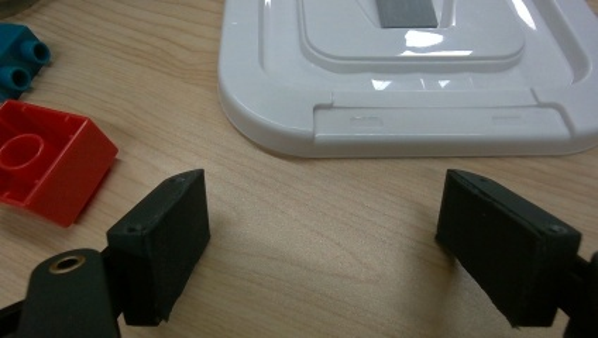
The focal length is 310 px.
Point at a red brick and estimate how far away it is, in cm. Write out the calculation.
Position in the image: (45, 159)
Edge pixels: (39, 215), (63, 112)
Size in the image = √((63 - 39)² + (215 - 112)²) = 106 px
Real size ≈ 3.3 cm
Distance = focal length · real size / size in the image = 310 · 3.3 / 106 = 9.7 cm
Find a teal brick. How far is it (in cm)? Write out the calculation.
Position in the image: (17, 59)
Edge pixels: (25, 27), (25, 90)
Size in the image = 90 - 27 = 63 px
Real size ≈ 2.8 cm
Distance = focal length · real size / size in the image = 310 · 2.8 / 63 = 13.8 cm
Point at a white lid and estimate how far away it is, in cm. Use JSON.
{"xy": [402, 90], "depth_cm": 11.9}
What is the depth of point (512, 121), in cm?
11.2
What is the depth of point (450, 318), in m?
0.09
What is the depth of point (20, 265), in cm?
9.7
